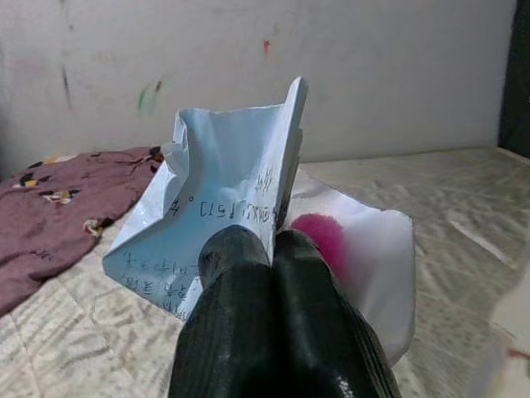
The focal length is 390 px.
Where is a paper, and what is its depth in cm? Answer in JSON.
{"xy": [226, 173], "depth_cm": 13.2}
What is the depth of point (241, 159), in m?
0.129
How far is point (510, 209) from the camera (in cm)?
78.4
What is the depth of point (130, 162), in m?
1.388
